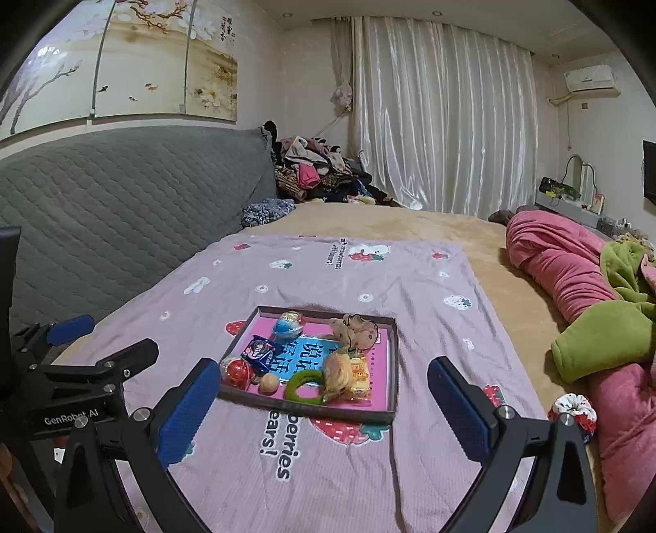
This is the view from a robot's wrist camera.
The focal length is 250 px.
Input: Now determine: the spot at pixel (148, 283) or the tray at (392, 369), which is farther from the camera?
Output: My answer is the spot at pixel (148, 283).
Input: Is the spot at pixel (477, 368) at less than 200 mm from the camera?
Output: no
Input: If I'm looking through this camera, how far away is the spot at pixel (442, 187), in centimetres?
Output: Looks like 227.9 cm.
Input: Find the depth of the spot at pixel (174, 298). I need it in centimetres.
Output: Estimated at 61.8 cm.
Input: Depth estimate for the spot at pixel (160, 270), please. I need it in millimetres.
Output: Somewhere near 780 mm.
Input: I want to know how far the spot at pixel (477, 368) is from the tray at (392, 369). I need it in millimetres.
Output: Around 168 mm, point to point.
